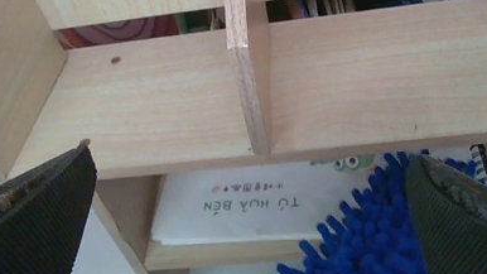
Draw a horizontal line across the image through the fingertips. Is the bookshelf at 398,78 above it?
yes

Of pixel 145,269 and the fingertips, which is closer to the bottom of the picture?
pixel 145,269

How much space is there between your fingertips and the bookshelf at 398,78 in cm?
22.9 centimetres

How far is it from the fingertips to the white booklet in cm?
29.0 centimetres

